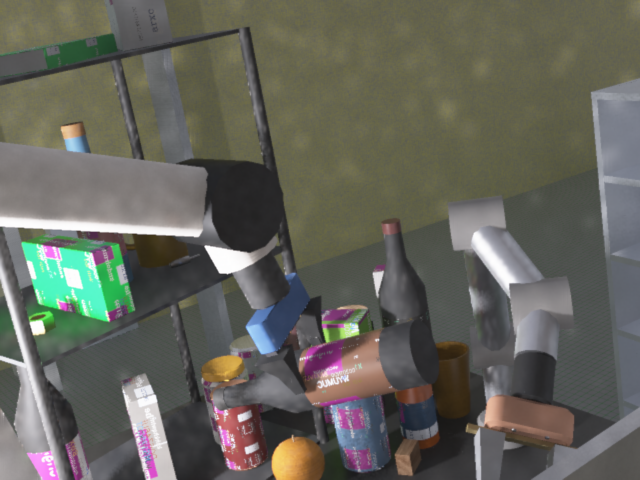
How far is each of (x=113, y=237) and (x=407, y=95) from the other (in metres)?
3.733

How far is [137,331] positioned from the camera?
4.152 meters

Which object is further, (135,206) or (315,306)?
(315,306)

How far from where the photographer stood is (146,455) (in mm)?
1224

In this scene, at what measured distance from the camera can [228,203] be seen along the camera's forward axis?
3.128ft

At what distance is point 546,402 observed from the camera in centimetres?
91.8

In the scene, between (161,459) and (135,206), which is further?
(161,459)

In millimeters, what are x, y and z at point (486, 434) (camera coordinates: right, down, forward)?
(170, 199, 897)

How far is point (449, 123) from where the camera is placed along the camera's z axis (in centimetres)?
494.8

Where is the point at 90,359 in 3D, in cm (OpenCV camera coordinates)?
(-102.3, 53.2, 391.1)

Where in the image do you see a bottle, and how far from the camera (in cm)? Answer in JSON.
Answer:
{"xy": [418, 415], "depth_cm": 127.4}

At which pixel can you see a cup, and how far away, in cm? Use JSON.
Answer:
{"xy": [453, 380], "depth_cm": 133.2}

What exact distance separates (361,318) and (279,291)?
34.9cm

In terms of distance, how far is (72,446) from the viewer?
45.91 inches

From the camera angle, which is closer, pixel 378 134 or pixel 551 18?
pixel 378 134

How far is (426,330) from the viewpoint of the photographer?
3.417ft

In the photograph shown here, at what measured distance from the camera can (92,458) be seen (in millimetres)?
1440

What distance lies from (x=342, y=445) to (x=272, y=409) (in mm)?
264

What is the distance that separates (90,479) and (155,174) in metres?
0.512
